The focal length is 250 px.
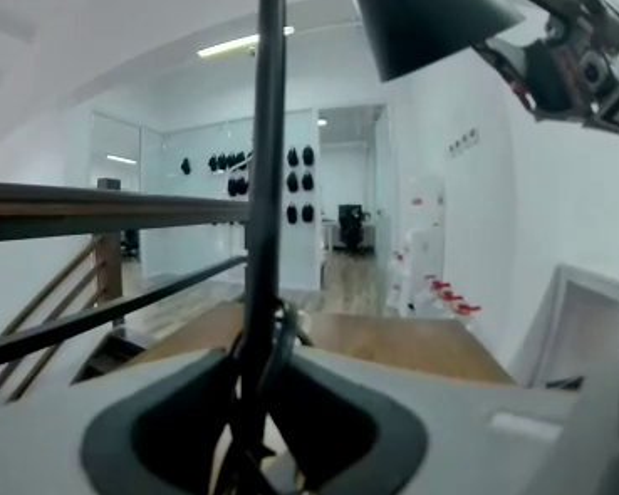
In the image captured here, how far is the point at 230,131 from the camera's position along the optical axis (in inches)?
133.87

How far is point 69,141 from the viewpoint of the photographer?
1941 mm

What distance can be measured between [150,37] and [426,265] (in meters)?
2.95

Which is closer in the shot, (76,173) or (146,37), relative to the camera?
(146,37)

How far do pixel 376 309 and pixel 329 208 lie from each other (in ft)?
11.61

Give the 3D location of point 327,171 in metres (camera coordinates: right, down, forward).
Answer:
(0.473, -1.765, 5.914)

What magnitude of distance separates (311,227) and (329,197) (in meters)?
2.74

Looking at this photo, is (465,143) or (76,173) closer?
(465,143)

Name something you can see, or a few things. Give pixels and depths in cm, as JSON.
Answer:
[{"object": "thin upright stem", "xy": [267, 135], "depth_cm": 9.2}]

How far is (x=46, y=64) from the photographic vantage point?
1507 millimetres

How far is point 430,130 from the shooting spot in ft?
8.11

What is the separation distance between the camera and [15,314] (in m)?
0.94

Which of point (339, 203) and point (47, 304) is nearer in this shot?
point (47, 304)

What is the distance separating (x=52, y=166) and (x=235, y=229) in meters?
2.60

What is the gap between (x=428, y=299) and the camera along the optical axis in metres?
1.83

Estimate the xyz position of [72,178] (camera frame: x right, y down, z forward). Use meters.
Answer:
(-2.704, -0.782, 2.043)

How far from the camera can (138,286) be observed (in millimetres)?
3007

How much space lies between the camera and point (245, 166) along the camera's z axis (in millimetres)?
3421
